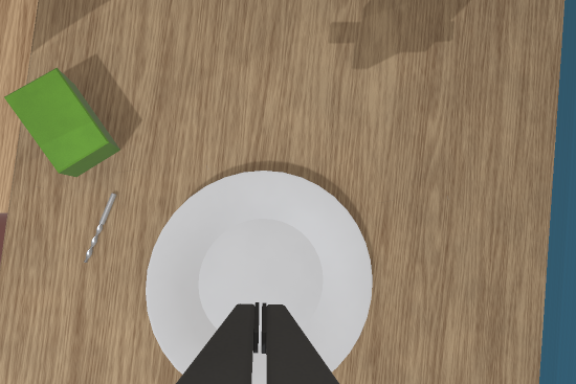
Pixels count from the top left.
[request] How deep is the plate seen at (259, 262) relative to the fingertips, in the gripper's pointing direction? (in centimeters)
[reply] about 24.2 cm
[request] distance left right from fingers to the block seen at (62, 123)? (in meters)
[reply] left by 0.168 m
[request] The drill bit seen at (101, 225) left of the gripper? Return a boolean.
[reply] true
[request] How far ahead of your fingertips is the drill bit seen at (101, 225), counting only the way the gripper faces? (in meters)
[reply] about 0.227 m
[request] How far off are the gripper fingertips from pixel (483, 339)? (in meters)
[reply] about 0.417 m
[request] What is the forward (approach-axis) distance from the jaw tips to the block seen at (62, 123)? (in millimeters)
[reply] about 208 mm
